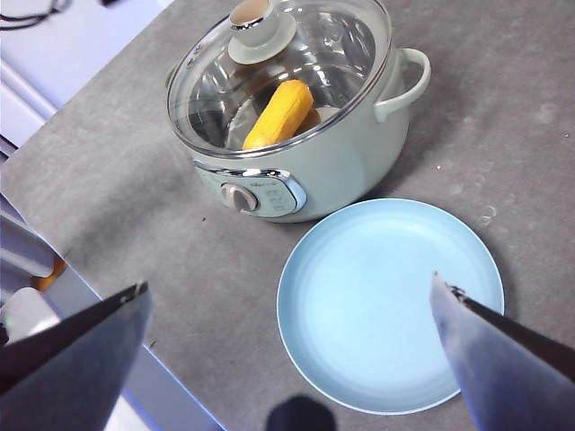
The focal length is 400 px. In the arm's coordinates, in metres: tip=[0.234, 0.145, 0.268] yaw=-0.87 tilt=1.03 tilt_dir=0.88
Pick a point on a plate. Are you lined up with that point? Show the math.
Plate: at (358, 331)
Where the gripper would land if lowered vertically: (381, 426)
Gap right in the image ≈ -0.011 m
Gap up in the image ≈ 0.076 m
Image right, in the arm's axes = (cos(yaw), sin(yaw)) = (cos(-0.87), sin(-0.87)) = (0.645, -0.764)
Image up, in the arm's axes = (-sin(yaw), cos(yaw)) = (0.764, 0.645)
Move = gap right * image right + gap up * image up = -0.011 * (0.645, -0.764) + 0.076 * (0.764, 0.645) = (0.051, 0.057) m
New position = tip + move = (0.234, 0.145) + (0.051, 0.057) = (0.285, 0.202) m
Length of the move = sqrt(0.051^2 + 0.057^2) = 0.076 m
Lined up (within 0.02 m)? 0.076 >= 0.02, so no
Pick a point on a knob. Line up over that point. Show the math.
Knob: at (238, 197)
Where the gripper would land if lowered vertically: (381, 426)
Gap right in the image ≈ -0.105 m
Gap up in the image ≈ 0.188 m
Image right, in the arm's axes = (cos(yaw), sin(yaw)) = (cos(-0.87), sin(-0.87)) = (0.645, -0.764)
Image up, in the arm's axes = (-sin(yaw), cos(yaw)) = (0.764, 0.645)
Move = gap right * image right + gap up * image up = -0.105 * (0.645, -0.764) + 0.188 * (0.764, 0.645) = (0.076, 0.201) m
New position = tip + move = (0.234, 0.145) + (0.076, 0.201) = (0.310, 0.346) m
Length of the move = sqrt(0.076^2 + 0.201^2) = 0.215 m
Already lined up (within 0.02 m)? 0.215 >= 0.02, so no
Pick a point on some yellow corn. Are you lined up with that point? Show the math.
Yellow corn: at (290, 103)
Where the gripper would land if lowered vertically: (381, 426)
Gap right in the image ≈ -0.051 m
Gap up in the image ≈ 0.305 m
Image right, in the arm's axes = (cos(yaw), sin(yaw)) = (cos(-0.87), sin(-0.87)) = (0.645, -0.764)
Image up, in the arm's axes = (-sin(yaw), cos(yaw)) = (0.764, 0.645)
Move = gap right * image right + gap up * image up = -0.051 * (0.645, -0.764) + 0.305 * (0.764, 0.645) = (0.200, 0.236) m
New position = tip + move = (0.234, 0.145) + (0.200, 0.236) = (0.434, 0.381) m
Length of the move = sqrt(0.200^2 + 0.236^2) = 0.309 m
Lined up (within 0.02 m)? 0.309 >= 0.02, so no
